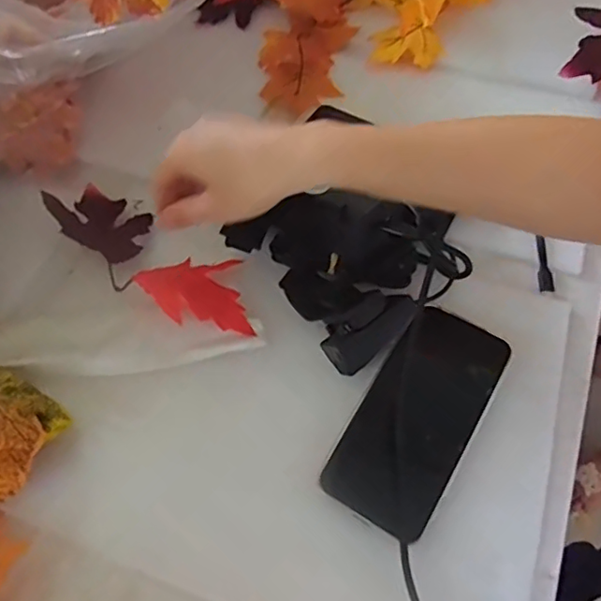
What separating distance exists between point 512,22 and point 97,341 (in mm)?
520

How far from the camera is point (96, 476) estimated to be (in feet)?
1.24

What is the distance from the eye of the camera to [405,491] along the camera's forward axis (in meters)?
0.36

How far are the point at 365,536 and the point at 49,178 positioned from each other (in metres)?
0.42

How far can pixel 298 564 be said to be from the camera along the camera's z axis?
34.6cm

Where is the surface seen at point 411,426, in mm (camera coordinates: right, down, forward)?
(76, 86, 384)

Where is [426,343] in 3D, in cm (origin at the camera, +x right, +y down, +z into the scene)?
(9.0, 3.1, 40.4)

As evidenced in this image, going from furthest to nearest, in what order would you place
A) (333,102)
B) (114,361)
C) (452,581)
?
(333,102)
(114,361)
(452,581)

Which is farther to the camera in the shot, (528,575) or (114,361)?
(114,361)

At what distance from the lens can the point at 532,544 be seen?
0.35 m

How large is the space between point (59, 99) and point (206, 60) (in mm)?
174

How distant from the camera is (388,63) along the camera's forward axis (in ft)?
1.89

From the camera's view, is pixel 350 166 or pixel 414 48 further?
pixel 414 48

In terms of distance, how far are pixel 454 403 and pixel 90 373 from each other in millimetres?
260

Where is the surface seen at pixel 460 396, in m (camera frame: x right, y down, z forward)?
(0.111, 0.066, 0.390)

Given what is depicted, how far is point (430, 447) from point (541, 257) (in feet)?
0.61

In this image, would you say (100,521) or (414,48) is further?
(414,48)

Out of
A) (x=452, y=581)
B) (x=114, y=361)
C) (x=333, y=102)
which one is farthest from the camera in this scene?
(x=333, y=102)

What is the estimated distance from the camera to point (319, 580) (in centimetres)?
34.2

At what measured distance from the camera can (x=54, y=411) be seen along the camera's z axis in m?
0.39

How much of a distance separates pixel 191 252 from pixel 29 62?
0.18 metres

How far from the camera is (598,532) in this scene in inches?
39.67

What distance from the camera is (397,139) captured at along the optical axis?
333 mm
